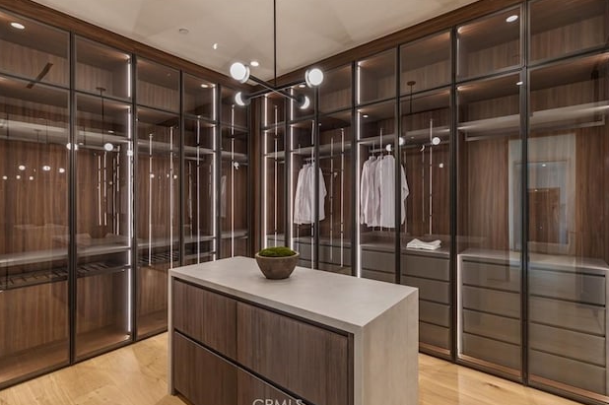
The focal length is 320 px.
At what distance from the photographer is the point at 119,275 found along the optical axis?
3303mm

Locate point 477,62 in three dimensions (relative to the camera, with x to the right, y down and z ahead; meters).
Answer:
(1.50, -1.21, 2.80)

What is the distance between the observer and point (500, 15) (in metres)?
2.63

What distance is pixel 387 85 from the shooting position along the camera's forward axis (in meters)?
3.33

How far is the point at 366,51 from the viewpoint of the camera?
344 cm

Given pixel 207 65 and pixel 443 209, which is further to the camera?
pixel 207 65

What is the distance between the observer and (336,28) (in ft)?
10.3

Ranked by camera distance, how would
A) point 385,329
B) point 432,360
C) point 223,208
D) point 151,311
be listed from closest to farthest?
1. point 385,329
2. point 432,360
3. point 151,311
4. point 223,208

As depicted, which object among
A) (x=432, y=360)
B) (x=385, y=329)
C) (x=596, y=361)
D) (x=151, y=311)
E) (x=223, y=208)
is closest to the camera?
(x=385, y=329)

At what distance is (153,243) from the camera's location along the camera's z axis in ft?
11.6

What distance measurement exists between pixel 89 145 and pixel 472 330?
388 centimetres

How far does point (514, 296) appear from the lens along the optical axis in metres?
2.60

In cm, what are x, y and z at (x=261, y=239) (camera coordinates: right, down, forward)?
(-61, 53, 460)

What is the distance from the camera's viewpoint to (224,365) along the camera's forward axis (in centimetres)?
192

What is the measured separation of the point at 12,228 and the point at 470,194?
12.7ft

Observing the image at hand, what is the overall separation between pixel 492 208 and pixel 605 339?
116 cm

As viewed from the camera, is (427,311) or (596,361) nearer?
(596,361)

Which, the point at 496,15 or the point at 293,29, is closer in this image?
the point at 496,15

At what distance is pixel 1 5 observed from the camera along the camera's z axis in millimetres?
2473

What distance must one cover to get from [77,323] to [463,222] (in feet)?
11.9

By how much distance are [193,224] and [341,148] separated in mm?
2004

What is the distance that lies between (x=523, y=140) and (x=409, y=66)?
4.13ft

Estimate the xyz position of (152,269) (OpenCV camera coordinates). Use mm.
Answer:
(-1678, 739, 3558)
